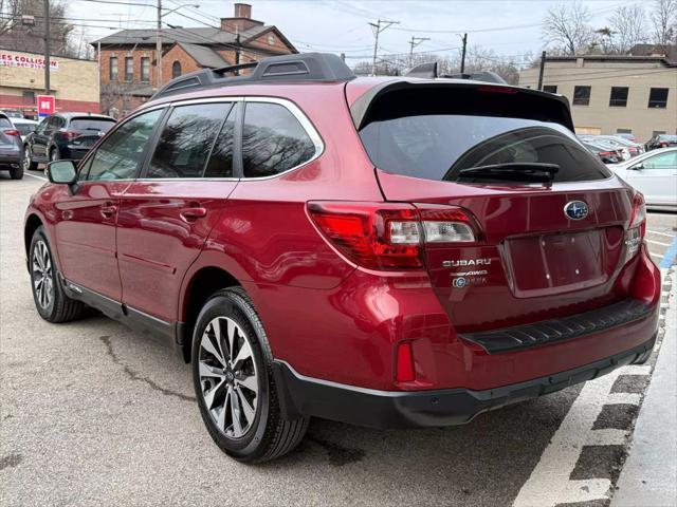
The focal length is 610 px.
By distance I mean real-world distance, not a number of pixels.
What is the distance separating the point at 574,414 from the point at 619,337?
1.03 m

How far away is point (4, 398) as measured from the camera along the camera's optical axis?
3.67 meters

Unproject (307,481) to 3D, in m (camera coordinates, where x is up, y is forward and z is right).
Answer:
(-1.08, 2.89, -0.15)

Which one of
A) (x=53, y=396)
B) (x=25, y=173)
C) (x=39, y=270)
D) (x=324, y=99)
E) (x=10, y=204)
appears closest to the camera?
(x=324, y=99)

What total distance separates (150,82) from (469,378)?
66998mm

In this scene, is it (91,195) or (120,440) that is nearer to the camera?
(120,440)

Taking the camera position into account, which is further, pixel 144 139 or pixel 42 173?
pixel 42 173

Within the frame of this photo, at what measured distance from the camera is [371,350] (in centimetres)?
229

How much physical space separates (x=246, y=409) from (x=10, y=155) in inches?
597

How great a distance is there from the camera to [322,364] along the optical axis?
8.09 feet

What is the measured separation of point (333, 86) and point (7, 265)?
5.84 metres

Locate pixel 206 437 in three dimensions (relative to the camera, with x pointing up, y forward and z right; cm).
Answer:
(-99, 328, -71)

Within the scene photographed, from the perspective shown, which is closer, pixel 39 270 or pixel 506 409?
pixel 506 409

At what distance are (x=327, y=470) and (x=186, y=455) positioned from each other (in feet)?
2.37

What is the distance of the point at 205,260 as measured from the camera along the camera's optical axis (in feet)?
9.95

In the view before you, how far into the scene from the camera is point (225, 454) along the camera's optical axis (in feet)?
10.2

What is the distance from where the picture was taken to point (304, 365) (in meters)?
2.53

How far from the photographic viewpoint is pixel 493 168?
2521mm

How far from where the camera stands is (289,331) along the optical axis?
2570mm

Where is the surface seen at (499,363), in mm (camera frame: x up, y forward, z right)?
(-432, 2381, 631)

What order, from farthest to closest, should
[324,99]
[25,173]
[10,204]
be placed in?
[25,173] → [10,204] → [324,99]

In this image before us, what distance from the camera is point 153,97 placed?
422 cm

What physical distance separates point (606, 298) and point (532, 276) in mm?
634
